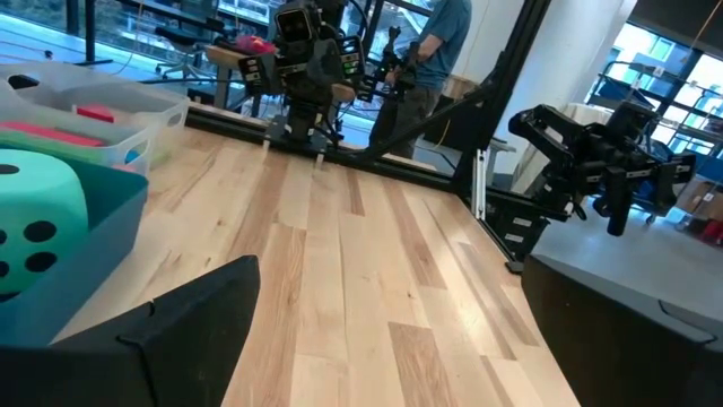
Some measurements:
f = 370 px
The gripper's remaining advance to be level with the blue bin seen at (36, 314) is 79mm.
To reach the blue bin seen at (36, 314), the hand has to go left.
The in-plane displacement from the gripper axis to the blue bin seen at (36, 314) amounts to 200mm to the left and 75mm down.
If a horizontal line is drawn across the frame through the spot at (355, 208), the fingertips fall below it.
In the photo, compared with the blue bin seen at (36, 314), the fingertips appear higher.
